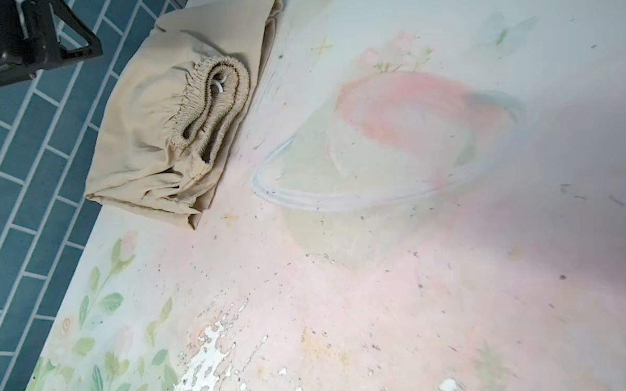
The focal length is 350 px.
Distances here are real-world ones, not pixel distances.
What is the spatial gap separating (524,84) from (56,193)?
0.644 metres

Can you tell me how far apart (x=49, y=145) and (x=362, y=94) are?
486 millimetres

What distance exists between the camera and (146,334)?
0.416 m

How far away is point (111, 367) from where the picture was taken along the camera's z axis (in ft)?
1.390

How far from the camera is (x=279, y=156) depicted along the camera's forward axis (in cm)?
42.2

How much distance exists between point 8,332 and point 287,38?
59.7cm

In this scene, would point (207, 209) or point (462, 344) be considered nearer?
point (462, 344)

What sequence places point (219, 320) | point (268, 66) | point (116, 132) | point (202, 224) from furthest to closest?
point (116, 132), point (268, 66), point (202, 224), point (219, 320)

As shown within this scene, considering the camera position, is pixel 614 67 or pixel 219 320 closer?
pixel 614 67

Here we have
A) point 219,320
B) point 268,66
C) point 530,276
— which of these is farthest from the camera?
point 268,66

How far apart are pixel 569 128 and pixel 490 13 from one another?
136 mm

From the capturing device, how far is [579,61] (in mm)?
305

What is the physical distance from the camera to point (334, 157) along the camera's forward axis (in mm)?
384

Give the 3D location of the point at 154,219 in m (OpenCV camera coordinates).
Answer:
(-0.225, 0.034, 0.492)

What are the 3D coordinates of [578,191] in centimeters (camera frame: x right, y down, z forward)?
(19.1, -0.1, 26.6)

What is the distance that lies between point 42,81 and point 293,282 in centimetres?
48.9

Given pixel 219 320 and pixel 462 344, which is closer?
pixel 462 344

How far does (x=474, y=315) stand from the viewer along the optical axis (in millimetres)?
262

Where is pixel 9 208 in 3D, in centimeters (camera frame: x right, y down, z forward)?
(-45.3, 1.9, 51.4)

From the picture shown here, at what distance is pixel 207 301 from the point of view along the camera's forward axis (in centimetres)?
38.9

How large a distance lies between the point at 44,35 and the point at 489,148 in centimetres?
37.7

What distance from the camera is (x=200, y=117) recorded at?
0.474 metres

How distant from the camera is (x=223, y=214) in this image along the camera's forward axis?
0.431 m
